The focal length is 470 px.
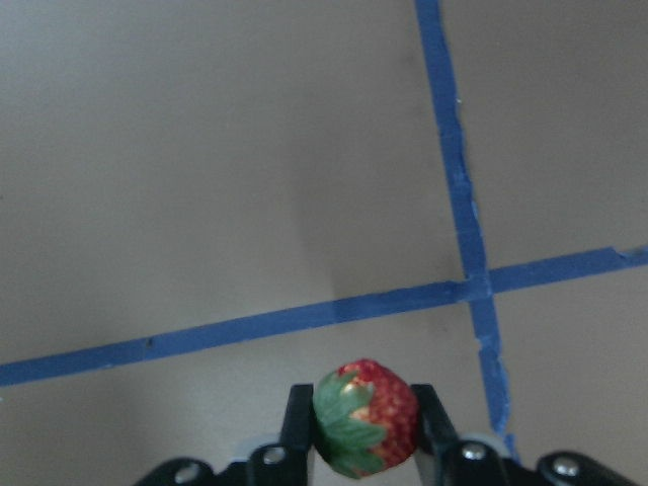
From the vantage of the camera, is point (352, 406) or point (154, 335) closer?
point (352, 406)

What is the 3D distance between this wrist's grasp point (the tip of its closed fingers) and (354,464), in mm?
32

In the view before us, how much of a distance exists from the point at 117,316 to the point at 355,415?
120 mm

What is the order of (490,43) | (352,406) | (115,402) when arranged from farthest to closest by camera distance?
(115,402)
(490,43)
(352,406)

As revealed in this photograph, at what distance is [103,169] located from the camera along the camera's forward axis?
0.629 ft

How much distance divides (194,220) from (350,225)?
0.063 metres

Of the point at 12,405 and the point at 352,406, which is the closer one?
the point at 352,406

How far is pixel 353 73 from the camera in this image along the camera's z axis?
0.598 ft

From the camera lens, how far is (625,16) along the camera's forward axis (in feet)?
0.572

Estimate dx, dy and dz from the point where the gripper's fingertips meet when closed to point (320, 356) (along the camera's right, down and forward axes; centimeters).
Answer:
(-1.4, -1.1, 3.4)

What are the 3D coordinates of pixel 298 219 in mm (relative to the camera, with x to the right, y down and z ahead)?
(-11, -10, 189)

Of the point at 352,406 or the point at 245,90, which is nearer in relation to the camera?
the point at 352,406

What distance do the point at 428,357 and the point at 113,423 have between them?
0.138 meters

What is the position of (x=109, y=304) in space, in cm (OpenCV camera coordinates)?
(-9.1, 2.5, 19.8)

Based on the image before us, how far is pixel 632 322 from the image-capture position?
18.6 centimetres

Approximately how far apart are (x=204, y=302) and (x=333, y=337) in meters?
0.056

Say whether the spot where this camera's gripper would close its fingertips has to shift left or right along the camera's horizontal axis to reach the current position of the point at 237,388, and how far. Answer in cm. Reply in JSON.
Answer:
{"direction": "left", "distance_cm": 4.9}

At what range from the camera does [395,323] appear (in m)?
0.192

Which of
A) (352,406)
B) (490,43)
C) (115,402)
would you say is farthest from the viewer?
(115,402)

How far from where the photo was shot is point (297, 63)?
0.183 meters

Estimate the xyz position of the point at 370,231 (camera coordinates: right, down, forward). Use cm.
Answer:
(1.8, -0.5, 18.8)

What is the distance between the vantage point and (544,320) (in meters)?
0.188

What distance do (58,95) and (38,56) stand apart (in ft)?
0.056

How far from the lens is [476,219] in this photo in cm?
18.5

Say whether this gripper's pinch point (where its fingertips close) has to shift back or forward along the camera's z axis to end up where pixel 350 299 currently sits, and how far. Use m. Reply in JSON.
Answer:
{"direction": "forward", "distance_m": 0.031}

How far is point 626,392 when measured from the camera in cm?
18.9

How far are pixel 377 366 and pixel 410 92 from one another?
105 mm
